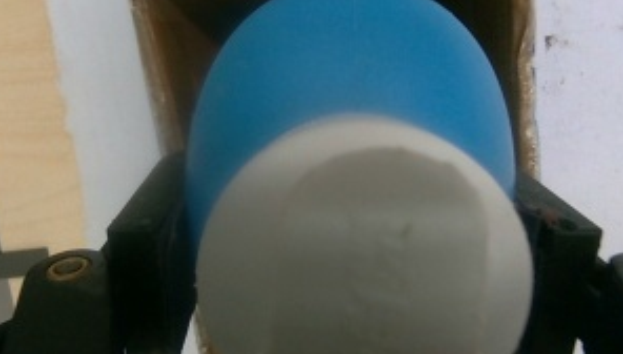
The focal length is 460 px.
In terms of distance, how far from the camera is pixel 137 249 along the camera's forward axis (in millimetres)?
69

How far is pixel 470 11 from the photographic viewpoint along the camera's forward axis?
138mm

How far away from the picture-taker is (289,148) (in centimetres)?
6.1

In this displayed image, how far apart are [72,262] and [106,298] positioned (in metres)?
0.01

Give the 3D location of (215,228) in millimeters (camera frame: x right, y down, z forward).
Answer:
(-13, 7, 62)

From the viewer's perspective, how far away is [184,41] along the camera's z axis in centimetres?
13.9

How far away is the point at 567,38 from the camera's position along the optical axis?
0.891ft

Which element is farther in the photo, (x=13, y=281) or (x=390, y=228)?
(x=13, y=281)

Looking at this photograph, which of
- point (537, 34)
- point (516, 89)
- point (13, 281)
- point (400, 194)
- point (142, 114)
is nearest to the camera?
point (400, 194)

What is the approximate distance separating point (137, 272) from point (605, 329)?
0.07m

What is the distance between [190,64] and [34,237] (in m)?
0.27

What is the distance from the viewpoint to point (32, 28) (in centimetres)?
30.2

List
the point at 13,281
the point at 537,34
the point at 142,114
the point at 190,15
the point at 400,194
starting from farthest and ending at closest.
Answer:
the point at 13,281
the point at 142,114
the point at 537,34
the point at 190,15
the point at 400,194

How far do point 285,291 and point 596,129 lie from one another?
11.24 inches

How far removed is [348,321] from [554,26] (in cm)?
27.3

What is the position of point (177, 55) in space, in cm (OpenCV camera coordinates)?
(-4.0, -3.6, 13.2)

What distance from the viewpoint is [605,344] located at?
0.07 m

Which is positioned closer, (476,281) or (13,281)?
(476,281)

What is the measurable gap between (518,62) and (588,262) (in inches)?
2.28

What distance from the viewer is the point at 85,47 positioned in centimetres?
28.9

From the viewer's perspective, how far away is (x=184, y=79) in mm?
134

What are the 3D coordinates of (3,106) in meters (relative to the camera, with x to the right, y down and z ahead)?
(-0.224, -0.051, 0.316)

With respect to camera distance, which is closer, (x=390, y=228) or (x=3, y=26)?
(x=390, y=228)
